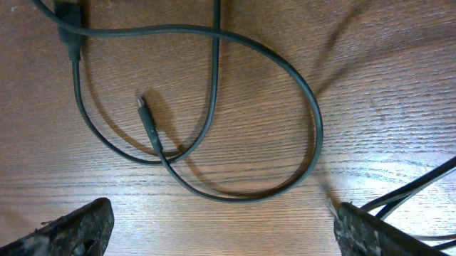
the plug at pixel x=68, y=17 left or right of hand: Left
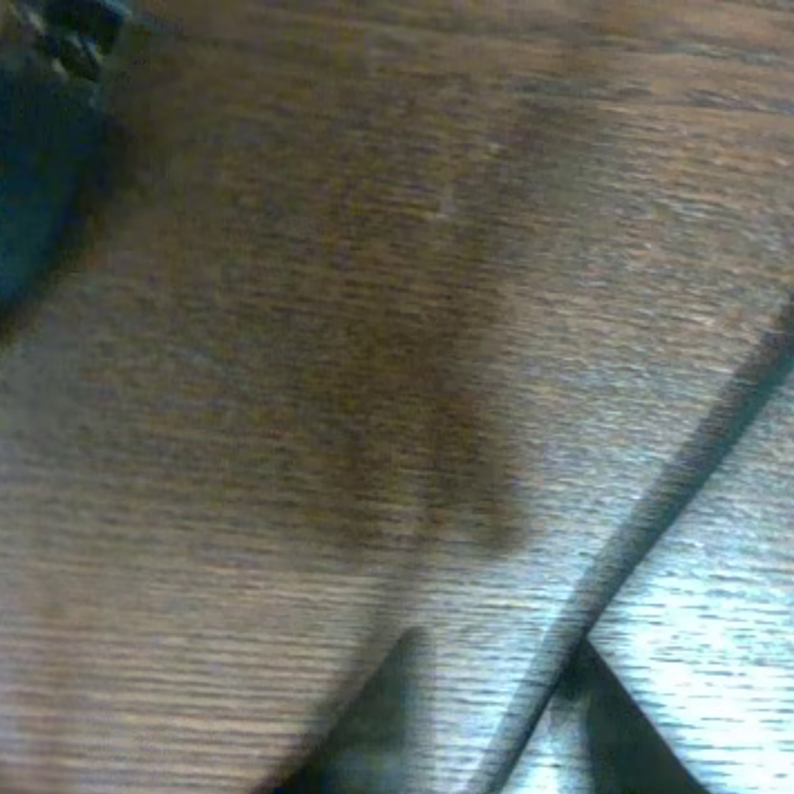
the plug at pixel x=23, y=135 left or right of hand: Left
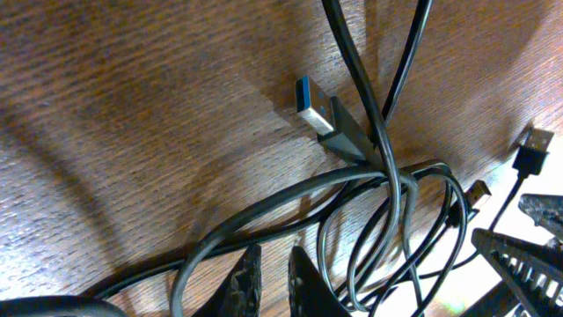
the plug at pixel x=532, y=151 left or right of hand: Right
